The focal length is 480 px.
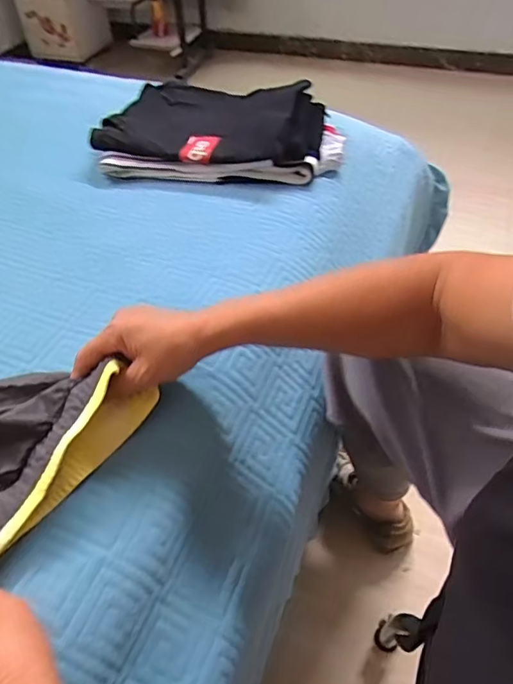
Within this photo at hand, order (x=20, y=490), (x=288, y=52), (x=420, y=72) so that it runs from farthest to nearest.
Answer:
(x=288, y=52) → (x=420, y=72) → (x=20, y=490)

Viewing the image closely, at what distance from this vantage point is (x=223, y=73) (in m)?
2.514

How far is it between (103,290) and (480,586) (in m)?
0.497

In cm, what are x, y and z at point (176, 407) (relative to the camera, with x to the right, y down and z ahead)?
(-7.8, 6.4, 47.6)

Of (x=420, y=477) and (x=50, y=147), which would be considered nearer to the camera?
(x=420, y=477)

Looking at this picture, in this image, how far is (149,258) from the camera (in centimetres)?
63.8

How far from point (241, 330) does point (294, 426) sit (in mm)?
171

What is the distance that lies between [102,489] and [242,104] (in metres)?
0.656

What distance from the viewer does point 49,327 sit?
1.870 ft

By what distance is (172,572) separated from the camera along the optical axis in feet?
1.381

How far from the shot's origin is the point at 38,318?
583 millimetres

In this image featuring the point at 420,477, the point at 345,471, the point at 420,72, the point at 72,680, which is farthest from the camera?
the point at 420,72

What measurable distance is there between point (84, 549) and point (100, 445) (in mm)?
88

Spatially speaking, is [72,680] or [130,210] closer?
[72,680]

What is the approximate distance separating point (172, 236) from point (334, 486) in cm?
55.3

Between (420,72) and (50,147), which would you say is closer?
(50,147)

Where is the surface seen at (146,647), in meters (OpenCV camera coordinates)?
(-0.090, 0.250, 0.397)

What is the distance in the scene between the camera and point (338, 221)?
72.2 centimetres

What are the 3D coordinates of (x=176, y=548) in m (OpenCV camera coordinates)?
(-0.071, 0.183, 0.428)

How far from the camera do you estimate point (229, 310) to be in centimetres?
43.0

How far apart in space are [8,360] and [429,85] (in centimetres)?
220.8

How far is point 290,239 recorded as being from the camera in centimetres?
66.3

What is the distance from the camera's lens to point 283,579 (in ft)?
2.373
